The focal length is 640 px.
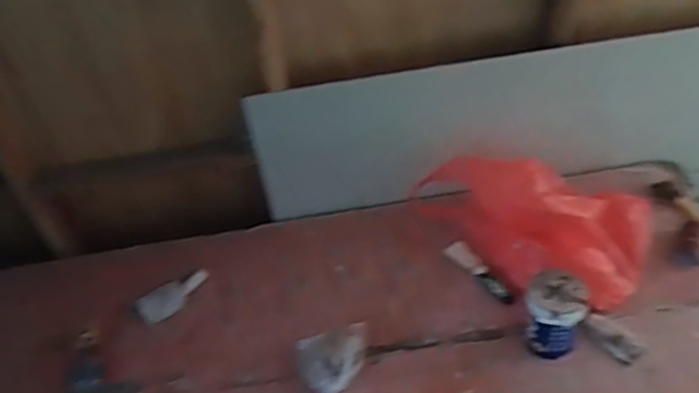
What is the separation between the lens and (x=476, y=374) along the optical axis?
1.26 m

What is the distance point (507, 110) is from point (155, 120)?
2.510 feet

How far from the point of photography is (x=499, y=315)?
1.35m

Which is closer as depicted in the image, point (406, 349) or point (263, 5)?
point (263, 5)

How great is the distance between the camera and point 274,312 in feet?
4.55

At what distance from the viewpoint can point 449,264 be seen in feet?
4.73

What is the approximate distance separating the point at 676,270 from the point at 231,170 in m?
1.00

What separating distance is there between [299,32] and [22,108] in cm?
54.8

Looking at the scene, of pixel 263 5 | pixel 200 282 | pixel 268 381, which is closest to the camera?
pixel 263 5

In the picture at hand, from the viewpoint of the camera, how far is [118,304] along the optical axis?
1.37m

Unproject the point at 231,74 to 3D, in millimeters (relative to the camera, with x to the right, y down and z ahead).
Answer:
(-233, -240, 1266)

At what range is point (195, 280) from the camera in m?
1.41

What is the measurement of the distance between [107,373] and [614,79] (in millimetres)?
1246

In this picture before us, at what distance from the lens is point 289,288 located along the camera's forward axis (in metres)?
1.43

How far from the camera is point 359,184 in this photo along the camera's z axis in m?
1.52

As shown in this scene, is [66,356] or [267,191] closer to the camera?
[66,356]

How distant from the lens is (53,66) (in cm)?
117.4

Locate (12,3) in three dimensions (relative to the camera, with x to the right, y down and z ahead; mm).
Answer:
(-538, -309, 1028)

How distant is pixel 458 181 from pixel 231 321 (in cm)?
59.2

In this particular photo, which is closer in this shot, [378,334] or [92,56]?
[92,56]

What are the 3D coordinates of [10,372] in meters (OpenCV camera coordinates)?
(-0.669, 0.347, 1.269)

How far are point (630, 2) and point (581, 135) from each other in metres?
0.32

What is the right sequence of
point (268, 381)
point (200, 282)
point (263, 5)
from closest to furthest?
point (263, 5) < point (268, 381) < point (200, 282)
